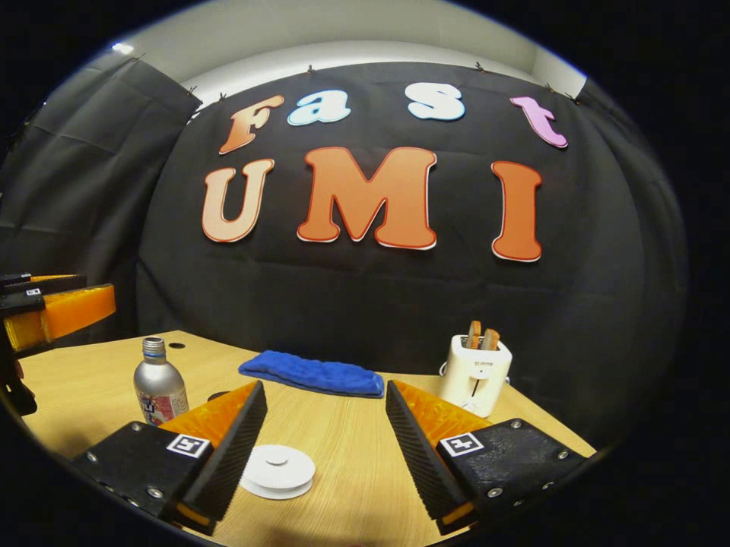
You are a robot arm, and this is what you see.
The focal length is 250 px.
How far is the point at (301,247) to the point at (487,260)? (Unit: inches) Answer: 19.2
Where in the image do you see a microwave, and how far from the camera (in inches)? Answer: Not found.
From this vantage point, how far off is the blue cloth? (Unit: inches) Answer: 20.7
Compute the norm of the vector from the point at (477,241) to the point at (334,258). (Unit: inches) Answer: 14.5
